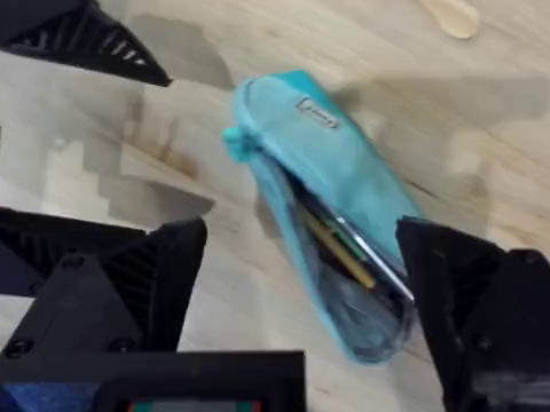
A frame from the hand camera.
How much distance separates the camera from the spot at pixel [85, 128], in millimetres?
394 millimetres

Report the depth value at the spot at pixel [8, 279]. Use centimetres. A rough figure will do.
24 centimetres

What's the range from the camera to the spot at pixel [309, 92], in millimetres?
316 millimetres

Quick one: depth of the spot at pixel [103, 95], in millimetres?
385 millimetres

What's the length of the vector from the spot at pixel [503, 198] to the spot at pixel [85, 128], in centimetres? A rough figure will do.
37 centimetres

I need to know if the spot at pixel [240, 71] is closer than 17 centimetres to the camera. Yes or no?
no

